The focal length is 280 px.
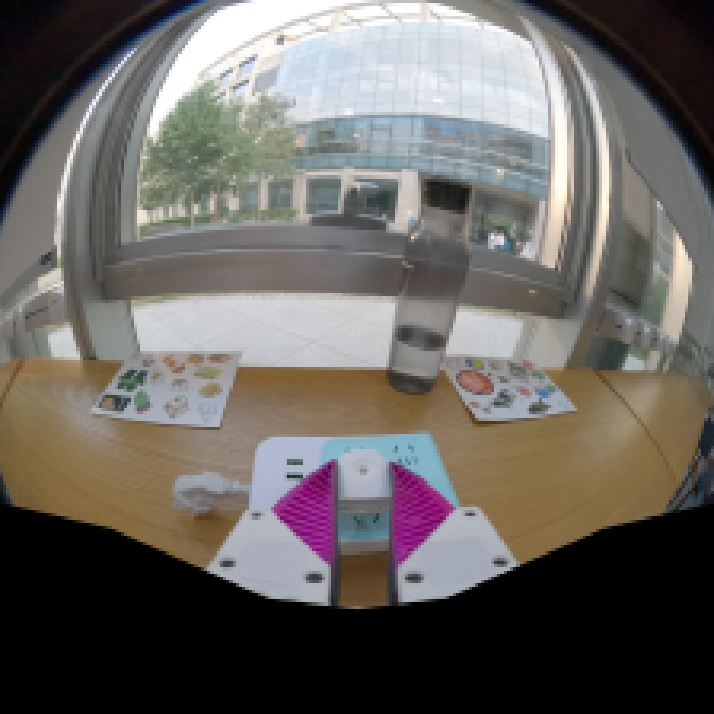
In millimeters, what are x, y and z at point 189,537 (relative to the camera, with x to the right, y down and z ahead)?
(-132, 142, 151)

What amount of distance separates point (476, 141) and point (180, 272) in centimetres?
53.0

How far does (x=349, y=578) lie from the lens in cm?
14.9

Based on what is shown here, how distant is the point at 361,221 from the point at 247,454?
33.8cm

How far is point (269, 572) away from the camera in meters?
0.061

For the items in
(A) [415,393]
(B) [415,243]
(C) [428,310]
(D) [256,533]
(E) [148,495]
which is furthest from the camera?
(A) [415,393]

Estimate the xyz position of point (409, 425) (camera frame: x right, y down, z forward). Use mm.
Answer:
(57, 76, 296)

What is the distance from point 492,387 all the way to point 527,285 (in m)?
0.198

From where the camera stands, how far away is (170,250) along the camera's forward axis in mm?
339

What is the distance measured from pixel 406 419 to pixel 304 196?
0.350m

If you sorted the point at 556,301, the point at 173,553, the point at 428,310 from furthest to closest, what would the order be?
1. the point at 556,301
2. the point at 428,310
3. the point at 173,553

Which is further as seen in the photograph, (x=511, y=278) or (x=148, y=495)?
(x=511, y=278)

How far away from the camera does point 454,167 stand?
363 mm

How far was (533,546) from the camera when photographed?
16.1 centimetres

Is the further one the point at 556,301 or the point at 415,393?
the point at 556,301

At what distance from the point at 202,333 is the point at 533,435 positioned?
4.365ft

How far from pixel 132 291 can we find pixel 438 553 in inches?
20.19

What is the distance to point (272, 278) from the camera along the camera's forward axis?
1.224ft

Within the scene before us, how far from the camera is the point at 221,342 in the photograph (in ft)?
3.910

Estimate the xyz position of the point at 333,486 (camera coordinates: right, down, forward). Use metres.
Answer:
(-0.011, 0.059, 0.118)

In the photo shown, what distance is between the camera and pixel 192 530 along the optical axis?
0.516 feet

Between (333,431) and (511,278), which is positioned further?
(511,278)

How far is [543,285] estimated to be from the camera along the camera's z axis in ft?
1.349
